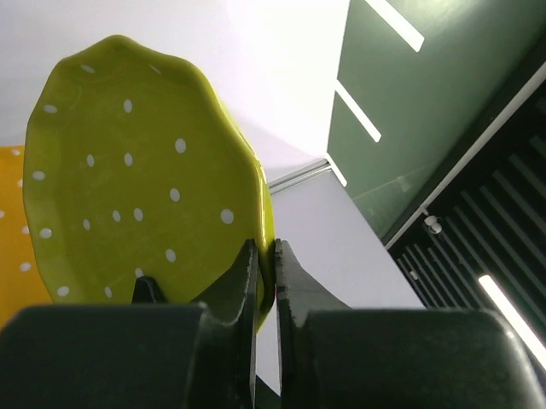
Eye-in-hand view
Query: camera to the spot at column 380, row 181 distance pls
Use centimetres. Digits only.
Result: 175.6
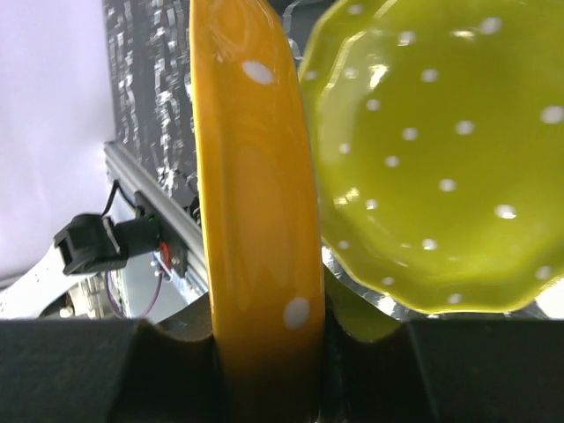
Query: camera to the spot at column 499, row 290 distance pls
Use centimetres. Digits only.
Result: 17.8
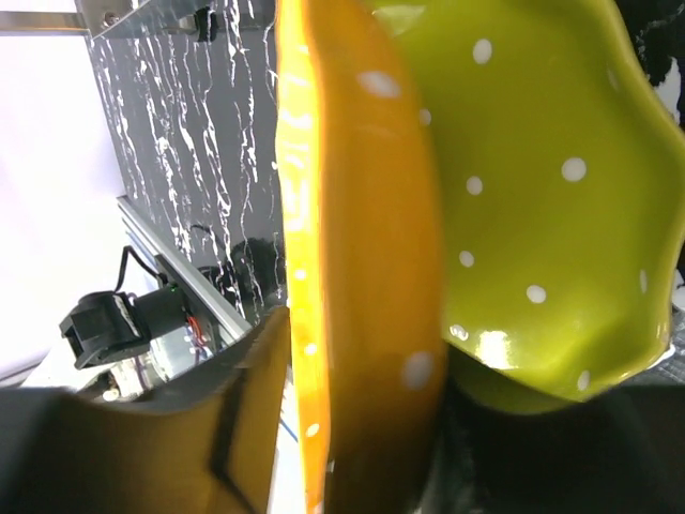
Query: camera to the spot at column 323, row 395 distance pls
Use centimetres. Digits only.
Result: 8.0
